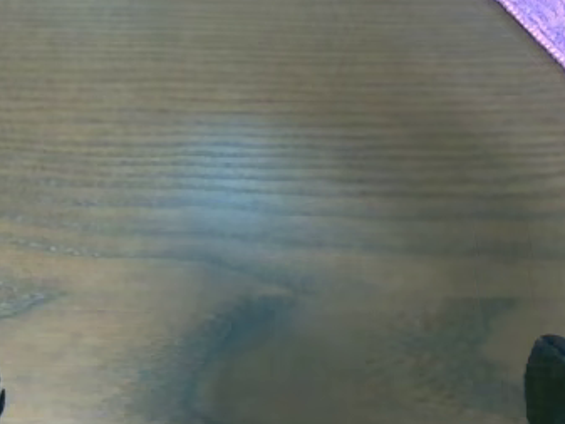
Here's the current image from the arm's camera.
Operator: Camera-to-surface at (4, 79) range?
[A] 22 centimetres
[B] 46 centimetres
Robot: A
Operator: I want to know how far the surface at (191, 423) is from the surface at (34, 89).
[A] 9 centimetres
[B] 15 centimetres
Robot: B
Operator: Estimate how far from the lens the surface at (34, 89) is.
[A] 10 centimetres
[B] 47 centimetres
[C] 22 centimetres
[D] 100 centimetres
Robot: C
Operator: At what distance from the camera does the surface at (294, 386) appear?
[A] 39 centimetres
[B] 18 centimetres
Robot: B
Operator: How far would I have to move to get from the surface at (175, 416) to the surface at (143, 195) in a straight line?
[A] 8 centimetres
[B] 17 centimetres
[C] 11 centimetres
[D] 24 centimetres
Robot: A
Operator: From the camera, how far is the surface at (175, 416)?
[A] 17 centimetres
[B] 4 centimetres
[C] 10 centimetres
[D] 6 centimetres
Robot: A
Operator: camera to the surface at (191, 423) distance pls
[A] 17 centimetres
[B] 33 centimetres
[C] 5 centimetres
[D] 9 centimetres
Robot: A
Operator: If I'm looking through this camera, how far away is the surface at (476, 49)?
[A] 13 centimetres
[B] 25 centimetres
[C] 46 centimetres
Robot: B
